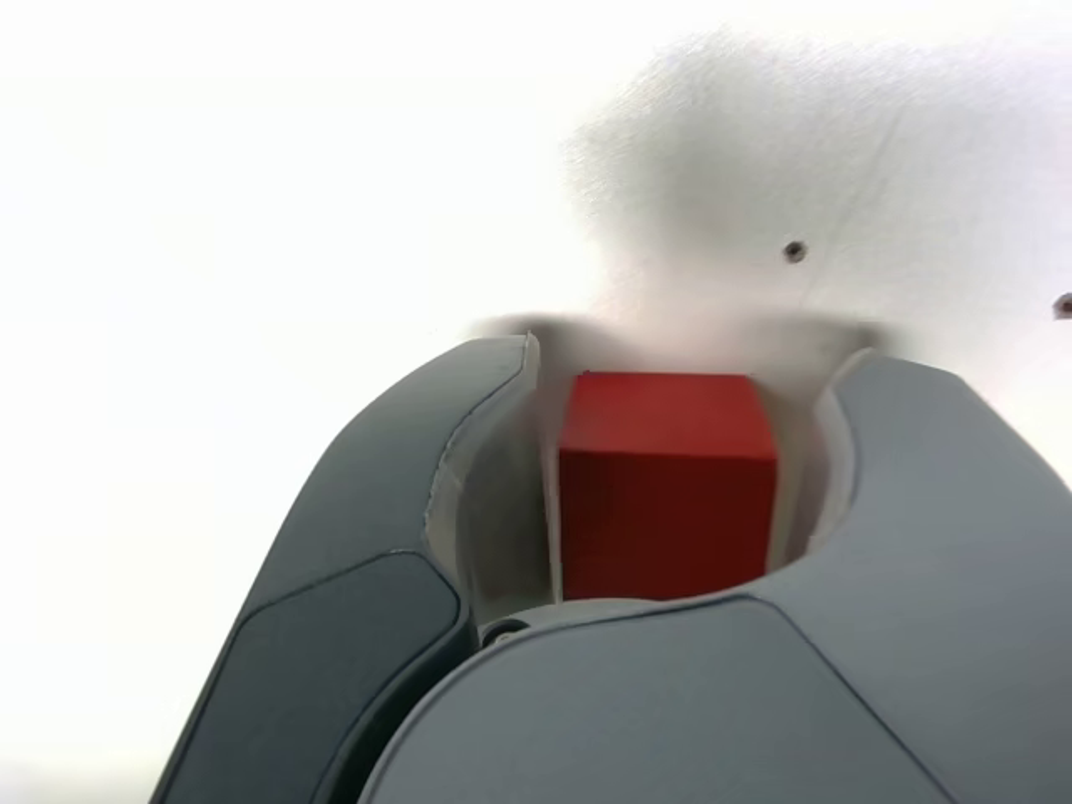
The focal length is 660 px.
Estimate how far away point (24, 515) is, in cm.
20.5
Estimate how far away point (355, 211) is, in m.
0.15
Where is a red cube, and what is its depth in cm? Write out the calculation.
Location: (669, 503)
Edges: (560, 485), (776, 485)
Apparent size = 776 - 560 = 216 px
Actual size ≈ 4.0 cm
Distance = focal length · actual size / apparent size = 660 · 4.0 / 216 = 12.2 cm
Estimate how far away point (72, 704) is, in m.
0.24
